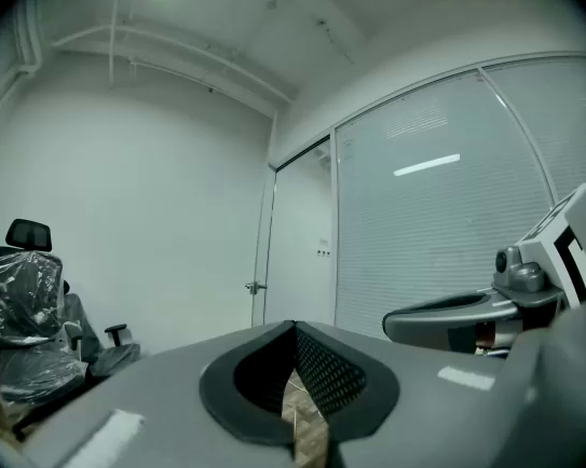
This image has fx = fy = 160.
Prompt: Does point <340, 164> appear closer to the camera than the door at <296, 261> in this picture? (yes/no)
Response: yes

